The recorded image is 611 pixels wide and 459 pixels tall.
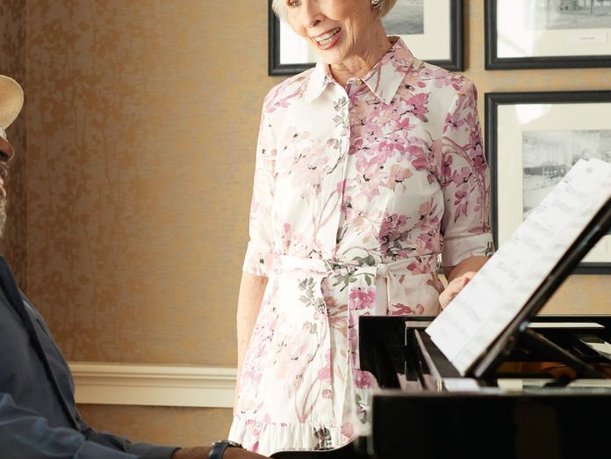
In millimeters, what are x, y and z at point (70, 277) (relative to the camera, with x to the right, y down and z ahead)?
(-744, 152, 3443)

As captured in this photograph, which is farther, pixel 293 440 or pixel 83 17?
pixel 83 17

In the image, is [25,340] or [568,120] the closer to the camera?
[25,340]

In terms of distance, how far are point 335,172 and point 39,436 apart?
1118mm

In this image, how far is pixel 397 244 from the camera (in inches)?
90.8

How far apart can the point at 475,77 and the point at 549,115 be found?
24cm

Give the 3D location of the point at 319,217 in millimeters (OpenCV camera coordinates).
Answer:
(28, -25, 2342)

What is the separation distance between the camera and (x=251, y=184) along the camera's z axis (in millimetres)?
3401

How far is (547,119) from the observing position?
3.26 meters

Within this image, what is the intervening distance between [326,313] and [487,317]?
82 cm

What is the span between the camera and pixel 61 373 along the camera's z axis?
70.5 inches

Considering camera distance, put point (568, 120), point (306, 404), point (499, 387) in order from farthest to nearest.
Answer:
point (568, 120), point (306, 404), point (499, 387)

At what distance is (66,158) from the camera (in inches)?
135

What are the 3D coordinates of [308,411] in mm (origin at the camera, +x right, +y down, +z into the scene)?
(5, 373, 2274)

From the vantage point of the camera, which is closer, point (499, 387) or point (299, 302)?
point (499, 387)

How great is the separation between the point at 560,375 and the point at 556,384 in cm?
27

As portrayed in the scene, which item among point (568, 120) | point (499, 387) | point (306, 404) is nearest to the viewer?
point (499, 387)

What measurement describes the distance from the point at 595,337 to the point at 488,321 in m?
0.81

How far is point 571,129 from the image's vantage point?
3259 millimetres

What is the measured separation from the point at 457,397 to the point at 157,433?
91.9 inches

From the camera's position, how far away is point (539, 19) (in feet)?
10.7

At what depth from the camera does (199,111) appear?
133 inches

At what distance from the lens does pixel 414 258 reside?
2.31m
